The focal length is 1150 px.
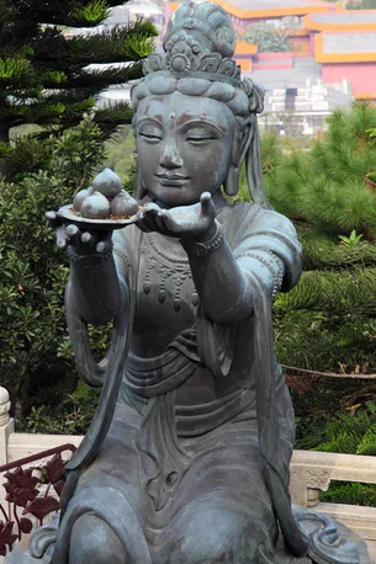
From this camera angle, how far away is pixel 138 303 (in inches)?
148

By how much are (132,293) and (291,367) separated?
2.98 meters

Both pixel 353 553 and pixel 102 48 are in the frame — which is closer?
pixel 353 553

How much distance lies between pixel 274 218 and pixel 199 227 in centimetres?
77

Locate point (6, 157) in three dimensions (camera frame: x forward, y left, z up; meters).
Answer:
(7.49, 1.18, 0.82)

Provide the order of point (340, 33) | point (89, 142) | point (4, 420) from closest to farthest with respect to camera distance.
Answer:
point (4, 420) < point (89, 142) < point (340, 33)

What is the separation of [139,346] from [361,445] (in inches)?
93.9

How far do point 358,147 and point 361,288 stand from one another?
1.93m

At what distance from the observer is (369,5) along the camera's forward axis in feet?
197

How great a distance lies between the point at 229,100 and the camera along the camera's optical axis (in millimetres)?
3712

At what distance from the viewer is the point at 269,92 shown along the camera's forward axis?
56.8 m

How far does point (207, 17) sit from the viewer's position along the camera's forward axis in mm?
3721

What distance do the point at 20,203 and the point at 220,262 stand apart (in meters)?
3.49

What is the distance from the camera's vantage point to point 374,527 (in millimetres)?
4838

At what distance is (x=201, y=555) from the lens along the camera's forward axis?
339 cm

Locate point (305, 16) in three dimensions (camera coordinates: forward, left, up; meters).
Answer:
(57.89, -5.91, 13.40)

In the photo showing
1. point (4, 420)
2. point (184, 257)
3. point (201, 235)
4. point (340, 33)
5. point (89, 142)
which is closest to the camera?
point (201, 235)

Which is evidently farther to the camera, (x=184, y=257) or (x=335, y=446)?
(x=335, y=446)

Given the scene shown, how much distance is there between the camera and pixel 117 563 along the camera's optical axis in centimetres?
343

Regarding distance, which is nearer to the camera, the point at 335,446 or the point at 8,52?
the point at 335,446

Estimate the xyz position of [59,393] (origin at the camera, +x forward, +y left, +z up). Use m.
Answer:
(7.30, 0.82, -0.71)

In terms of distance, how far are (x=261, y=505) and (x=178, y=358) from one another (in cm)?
54

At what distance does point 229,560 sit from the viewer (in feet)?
11.2
